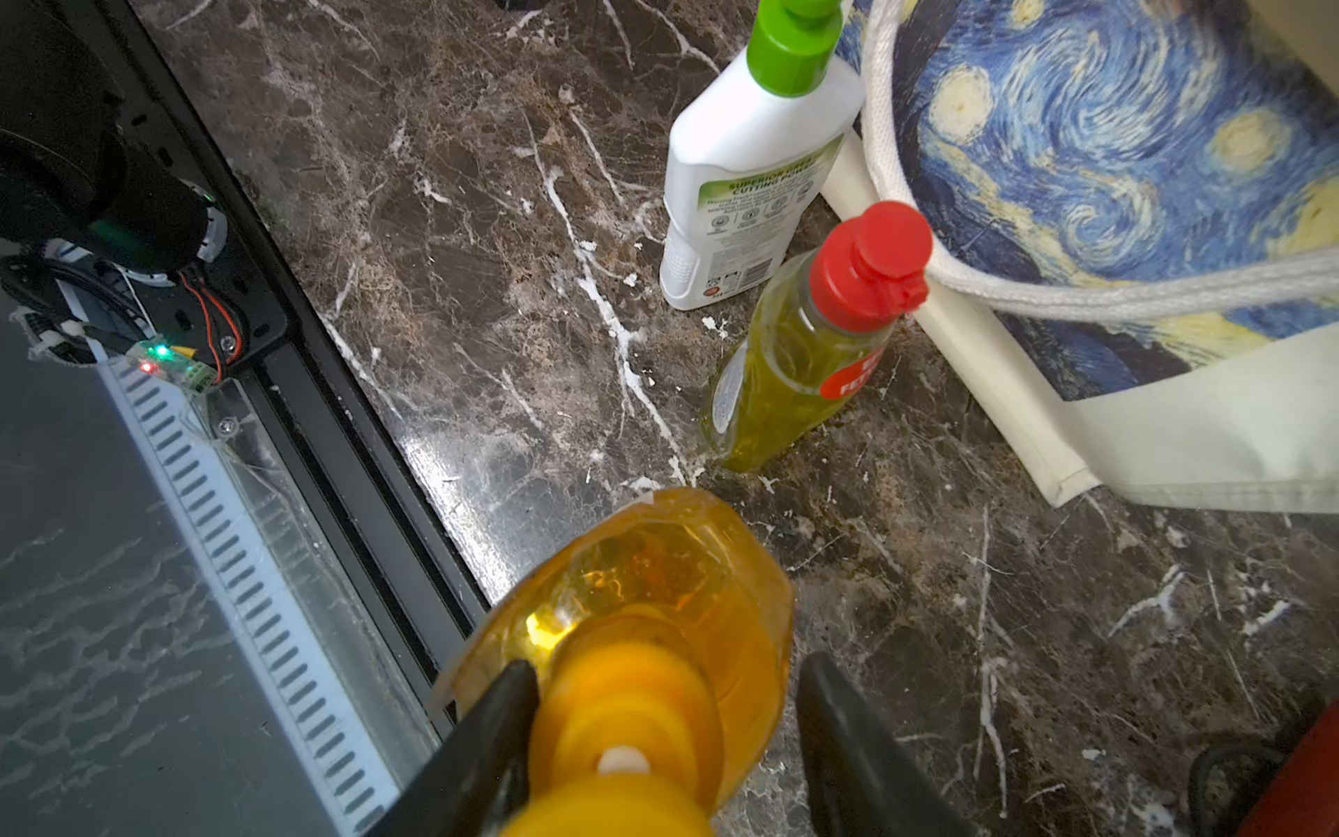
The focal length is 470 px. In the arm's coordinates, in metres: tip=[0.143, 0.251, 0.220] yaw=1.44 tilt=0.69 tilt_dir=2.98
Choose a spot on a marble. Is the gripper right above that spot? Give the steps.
Marble: at (443, 141)
Where the gripper would land: (658, 580)
Error right in the picture ≈ -0.166 m
Error up in the picture ≈ 0.290 m
Picture right, in the arm's axes = (cos(yaw), sin(yaw)) = (cos(1.44), sin(1.44)) = (0.130, 0.991)
Picture up, in the arm's axes = (-sin(yaw), cos(yaw)) = (-0.991, 0.130)
Move = error right × picture right + error up × picture up = -0.166 × (0.130, 0.991) + 0.290 × (-0.991, 0.130) = (-0.309, -0.127) m
New position = tip + move = (0.143, 0.251) + (-0.309, -0.127) = (-0.166, 0.124) m
Distance to move = √((-0.309)² + (-0.127)²) = 0.334 m
Lined up (within 0.02 m)? 0.334 ≥ 0.02, so no
